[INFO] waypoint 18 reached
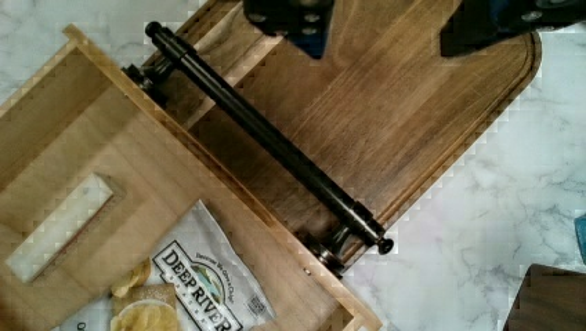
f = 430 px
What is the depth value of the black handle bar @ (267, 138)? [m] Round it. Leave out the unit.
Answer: 0.38
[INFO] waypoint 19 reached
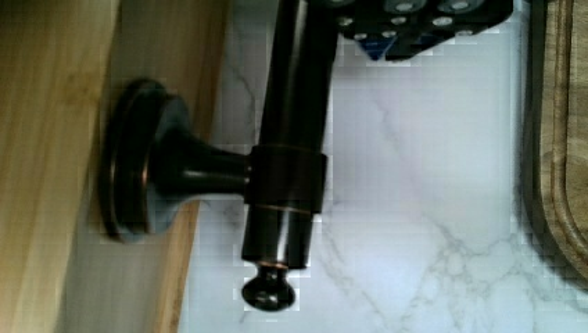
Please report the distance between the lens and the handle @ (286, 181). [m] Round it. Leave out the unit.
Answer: 0.12
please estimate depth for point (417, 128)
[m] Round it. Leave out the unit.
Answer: 0.23
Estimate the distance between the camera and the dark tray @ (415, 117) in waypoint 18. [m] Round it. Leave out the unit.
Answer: 0.45
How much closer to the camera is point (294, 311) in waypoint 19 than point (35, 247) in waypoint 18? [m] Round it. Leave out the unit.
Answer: 0.18
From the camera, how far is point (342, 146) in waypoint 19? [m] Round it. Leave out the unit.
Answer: 0.22
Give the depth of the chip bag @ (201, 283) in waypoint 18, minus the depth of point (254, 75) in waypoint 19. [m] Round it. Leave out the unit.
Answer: 0.17
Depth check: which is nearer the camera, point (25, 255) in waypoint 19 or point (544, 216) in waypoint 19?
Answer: point (25, 255) in waypoint 19
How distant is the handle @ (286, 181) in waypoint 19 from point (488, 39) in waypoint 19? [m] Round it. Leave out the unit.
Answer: 0.17
